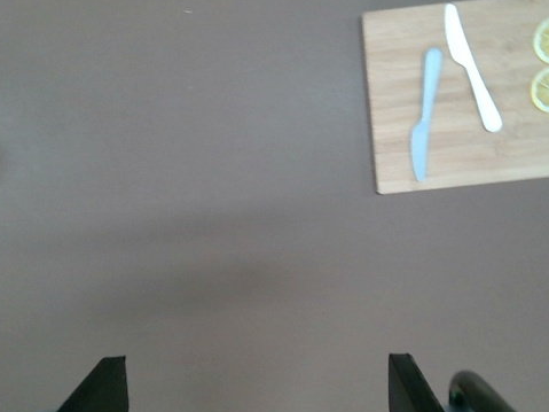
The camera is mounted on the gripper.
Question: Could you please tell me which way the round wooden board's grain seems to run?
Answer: The wooden board actually has straight edges and a corner rather than being round, and its grain runs roughly from side to side.

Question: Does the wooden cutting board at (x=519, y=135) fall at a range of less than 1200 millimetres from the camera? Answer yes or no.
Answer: Yes

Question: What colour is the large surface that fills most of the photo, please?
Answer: Plain grey

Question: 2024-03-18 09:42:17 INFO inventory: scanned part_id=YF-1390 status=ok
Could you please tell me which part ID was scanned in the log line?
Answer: YF-1390

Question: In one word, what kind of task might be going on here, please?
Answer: Cooking

